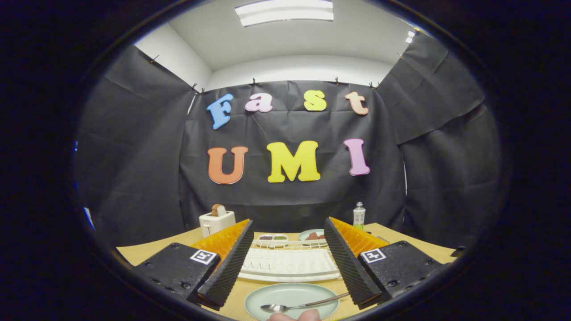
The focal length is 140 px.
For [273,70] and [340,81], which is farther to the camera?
[273,70]

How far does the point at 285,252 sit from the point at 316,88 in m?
1.37

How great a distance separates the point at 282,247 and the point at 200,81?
209.6cm

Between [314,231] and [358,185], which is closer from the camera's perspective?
[314,231]

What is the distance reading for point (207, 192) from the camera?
899 millimetres

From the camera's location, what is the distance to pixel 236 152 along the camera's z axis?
3.196 ft

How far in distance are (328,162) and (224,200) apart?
0.79m

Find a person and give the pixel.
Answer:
[308, 316]

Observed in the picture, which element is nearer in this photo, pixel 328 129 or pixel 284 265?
pixel 284 265

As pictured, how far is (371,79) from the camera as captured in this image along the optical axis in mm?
1109

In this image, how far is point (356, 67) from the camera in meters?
1.17

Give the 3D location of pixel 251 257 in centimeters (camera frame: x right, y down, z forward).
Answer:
(-14.4, 40.5, 41.4)

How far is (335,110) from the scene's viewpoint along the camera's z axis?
1.05 m

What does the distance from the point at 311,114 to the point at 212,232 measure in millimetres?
1079

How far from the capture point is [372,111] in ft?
3.30

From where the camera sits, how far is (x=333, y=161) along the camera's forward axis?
0.96 metres

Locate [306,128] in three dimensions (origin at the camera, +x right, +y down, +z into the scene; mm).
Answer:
(125, -302, 1019)

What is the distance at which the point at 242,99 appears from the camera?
1071 millimetres
